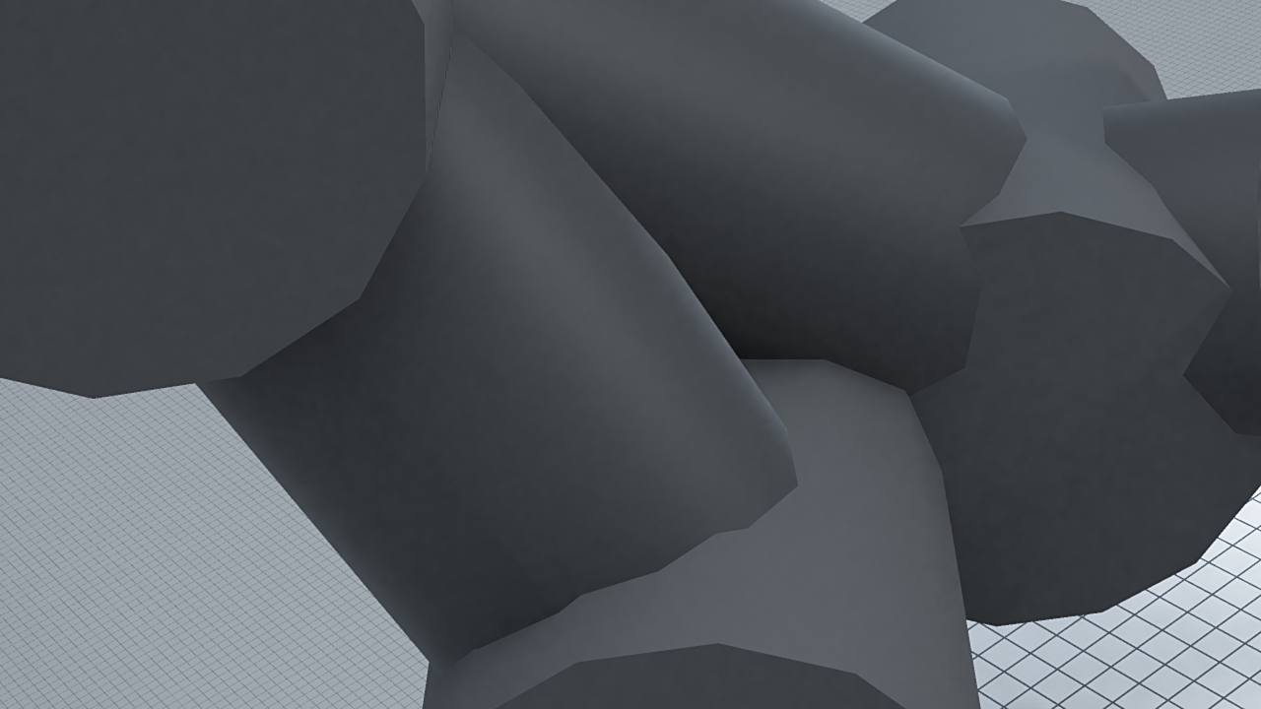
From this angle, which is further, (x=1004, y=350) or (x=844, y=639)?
(x=1004, y=350)

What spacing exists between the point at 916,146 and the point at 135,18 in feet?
0.585

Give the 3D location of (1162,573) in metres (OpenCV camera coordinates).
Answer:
(0.115, 0.047, 0.497)

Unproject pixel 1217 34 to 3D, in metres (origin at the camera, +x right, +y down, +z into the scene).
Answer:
(0.600, -0.327, 2.351)

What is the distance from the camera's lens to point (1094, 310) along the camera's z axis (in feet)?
1.516

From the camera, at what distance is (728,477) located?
0.397 metres

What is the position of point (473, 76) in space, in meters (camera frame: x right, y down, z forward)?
(-0.025, -0.044, 0.363)

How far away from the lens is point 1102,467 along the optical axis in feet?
1.583

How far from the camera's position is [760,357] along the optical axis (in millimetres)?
446

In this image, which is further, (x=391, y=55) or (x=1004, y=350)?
(x=1004, y=350)

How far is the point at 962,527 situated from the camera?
49.1cm

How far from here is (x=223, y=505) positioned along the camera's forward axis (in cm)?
194.7

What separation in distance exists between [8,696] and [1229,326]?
4.824ft

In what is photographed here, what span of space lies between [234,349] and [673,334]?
0.083 meters

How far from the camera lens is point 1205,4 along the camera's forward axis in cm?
241.5

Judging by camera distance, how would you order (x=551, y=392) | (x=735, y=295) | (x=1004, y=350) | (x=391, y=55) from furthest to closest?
(x=1004, y=350) → (x=735, y=295) → (x=551, y=392) → (x=391, y=55)

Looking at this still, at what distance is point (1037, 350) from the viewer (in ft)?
1.533

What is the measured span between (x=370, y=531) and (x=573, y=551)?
34 mm

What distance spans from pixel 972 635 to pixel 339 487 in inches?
10.93

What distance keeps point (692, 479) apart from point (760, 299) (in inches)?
2.02

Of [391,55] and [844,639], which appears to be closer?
[391,55]

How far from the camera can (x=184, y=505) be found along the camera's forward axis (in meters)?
1.958

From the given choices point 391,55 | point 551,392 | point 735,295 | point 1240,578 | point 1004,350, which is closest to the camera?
point 391,55
